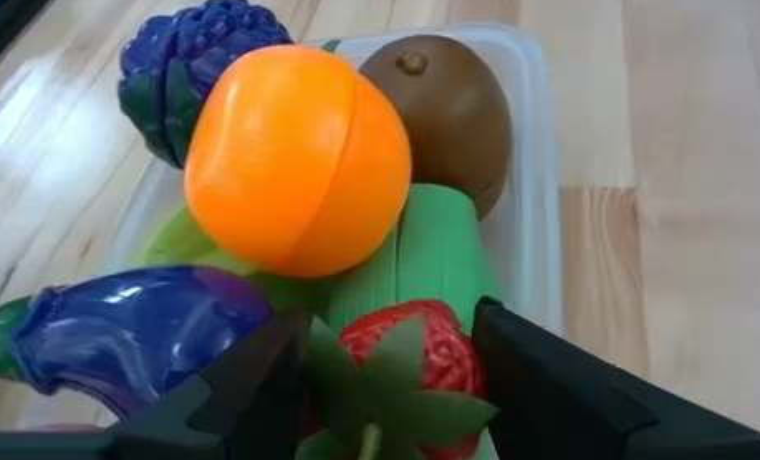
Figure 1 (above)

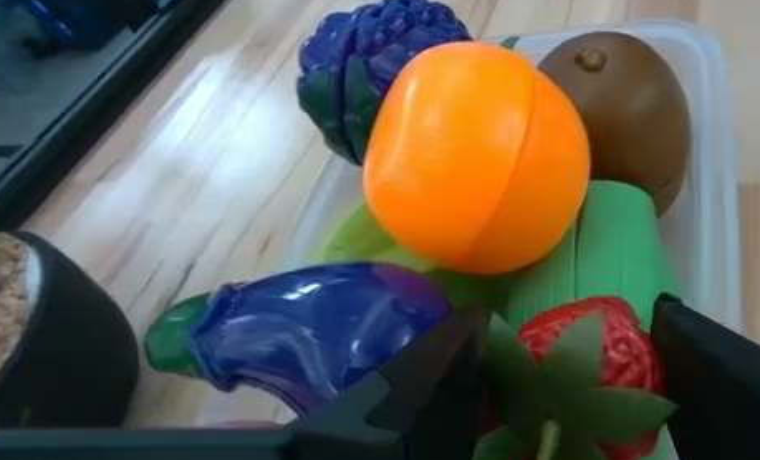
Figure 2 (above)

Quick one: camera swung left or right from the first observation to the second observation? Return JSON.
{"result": "left"}
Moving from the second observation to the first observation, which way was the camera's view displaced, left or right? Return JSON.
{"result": "right"}
